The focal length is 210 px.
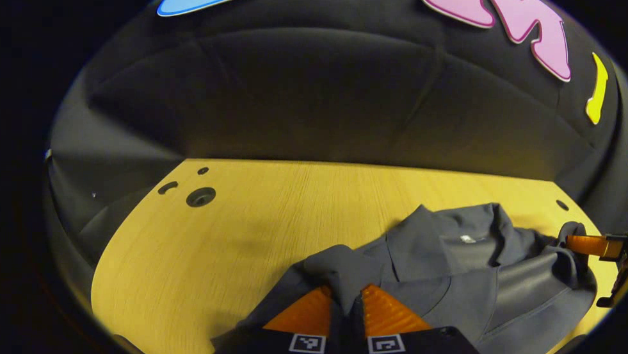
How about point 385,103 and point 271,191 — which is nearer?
point 385,103

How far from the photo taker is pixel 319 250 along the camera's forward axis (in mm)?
219

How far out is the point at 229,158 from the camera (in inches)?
15.68

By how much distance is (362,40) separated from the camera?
0.203 meters

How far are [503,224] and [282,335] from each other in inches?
13.04

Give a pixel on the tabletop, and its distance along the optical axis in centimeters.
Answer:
(247,224), 25.5 centimeters

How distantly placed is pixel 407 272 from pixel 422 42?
321mm

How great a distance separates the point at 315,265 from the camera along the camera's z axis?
13.5cm

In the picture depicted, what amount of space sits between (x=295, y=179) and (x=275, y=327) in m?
0.280

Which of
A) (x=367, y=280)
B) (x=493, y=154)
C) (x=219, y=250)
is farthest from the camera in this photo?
(x=493, y=154)

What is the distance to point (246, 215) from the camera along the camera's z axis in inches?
10.61

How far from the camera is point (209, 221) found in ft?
0.850

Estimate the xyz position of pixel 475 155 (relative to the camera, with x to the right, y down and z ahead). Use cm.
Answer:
(31.5, -5.6, 31.2)

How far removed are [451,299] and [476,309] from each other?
0.111 ft

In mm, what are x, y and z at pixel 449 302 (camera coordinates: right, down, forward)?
(123, 135, 127)

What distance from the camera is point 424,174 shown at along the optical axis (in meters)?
0.351

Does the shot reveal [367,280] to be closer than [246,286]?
Yes

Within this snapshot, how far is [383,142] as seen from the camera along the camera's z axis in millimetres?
329
